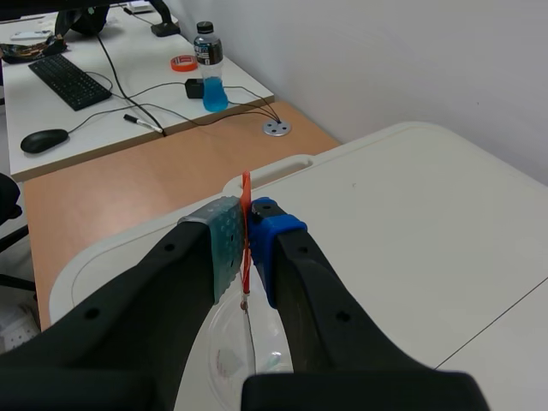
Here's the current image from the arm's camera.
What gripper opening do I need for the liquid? 5.9 centimetres
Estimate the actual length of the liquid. 9.1 centimetres
